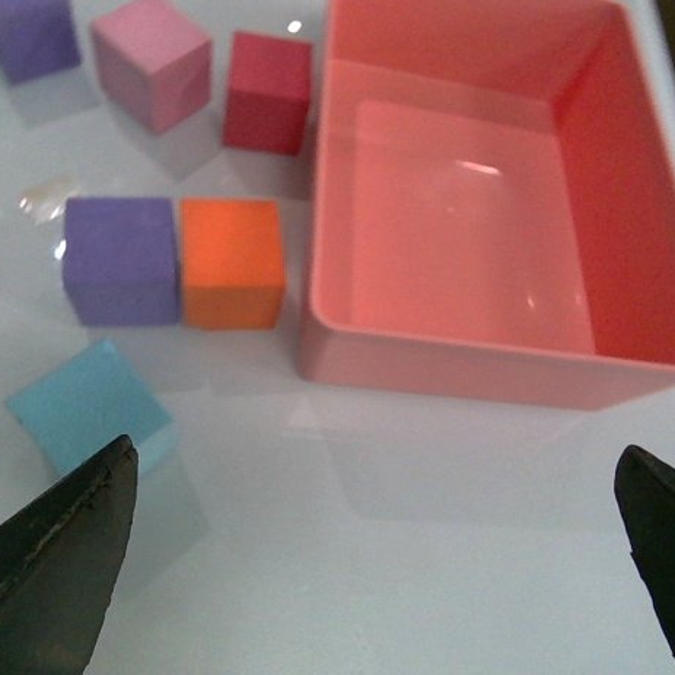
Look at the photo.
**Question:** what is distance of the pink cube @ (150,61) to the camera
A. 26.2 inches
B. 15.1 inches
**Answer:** B

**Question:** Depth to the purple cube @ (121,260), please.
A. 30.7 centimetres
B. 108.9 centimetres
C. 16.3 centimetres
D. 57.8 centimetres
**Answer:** A

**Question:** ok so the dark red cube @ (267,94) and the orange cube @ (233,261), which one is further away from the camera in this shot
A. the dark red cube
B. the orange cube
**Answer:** A

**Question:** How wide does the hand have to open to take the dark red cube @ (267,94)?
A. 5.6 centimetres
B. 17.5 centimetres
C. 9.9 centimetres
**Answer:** A

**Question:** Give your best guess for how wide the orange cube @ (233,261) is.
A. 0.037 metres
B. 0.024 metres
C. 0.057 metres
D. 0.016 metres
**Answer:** C

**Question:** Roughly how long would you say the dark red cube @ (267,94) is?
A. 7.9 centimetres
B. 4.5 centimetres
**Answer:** A

